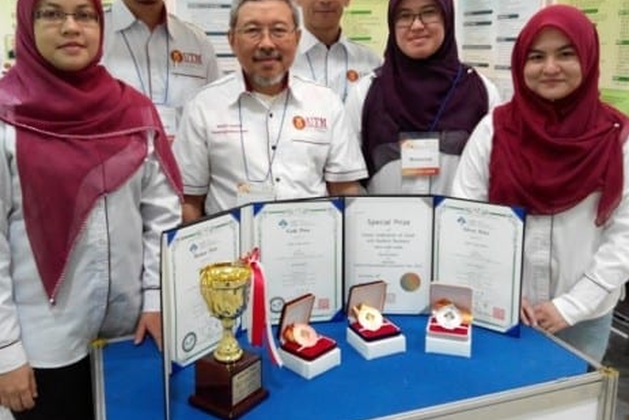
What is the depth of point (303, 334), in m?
1.277
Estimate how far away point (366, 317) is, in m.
1.355
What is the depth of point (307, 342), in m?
1.258
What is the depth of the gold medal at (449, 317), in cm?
136.1
